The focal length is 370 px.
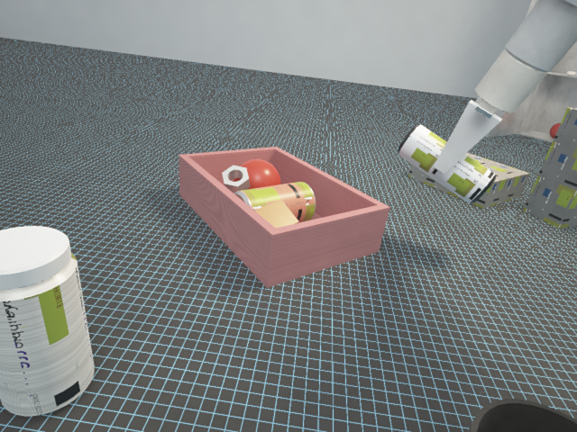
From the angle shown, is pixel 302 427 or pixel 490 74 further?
pixel 490 74

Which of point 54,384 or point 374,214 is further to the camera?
point 374,214

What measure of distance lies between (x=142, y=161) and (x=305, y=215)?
418 mm

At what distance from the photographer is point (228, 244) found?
1.742 ft

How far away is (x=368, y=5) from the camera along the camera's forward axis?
253.6 centimetres

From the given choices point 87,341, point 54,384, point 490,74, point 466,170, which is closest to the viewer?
point 54,384

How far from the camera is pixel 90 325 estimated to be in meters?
0.373

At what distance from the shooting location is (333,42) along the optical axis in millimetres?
2655

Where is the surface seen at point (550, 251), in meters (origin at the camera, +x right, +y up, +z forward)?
(0.443, -0.060, 0.633)

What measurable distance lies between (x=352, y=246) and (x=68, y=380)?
361 mm

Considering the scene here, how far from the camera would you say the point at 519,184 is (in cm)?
83.2

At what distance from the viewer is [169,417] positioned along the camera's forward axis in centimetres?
29.7

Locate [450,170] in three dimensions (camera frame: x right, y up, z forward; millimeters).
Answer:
(228, 64, 526)

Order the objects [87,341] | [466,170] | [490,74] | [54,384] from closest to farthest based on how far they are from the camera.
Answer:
[54,384] < [87,341] < [490,74] < [466,170]

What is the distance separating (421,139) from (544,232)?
35.9 cm

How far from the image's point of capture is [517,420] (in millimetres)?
230

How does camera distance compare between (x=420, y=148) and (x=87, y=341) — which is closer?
(x=87, y=341)

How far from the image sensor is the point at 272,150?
2.401 feet

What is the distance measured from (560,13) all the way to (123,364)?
55.1 centimetres

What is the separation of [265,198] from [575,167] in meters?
0.585

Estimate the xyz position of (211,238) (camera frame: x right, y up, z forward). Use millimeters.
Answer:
(-113, -34, 547)

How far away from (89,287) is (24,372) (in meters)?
0.171

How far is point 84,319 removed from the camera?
29.0 cm
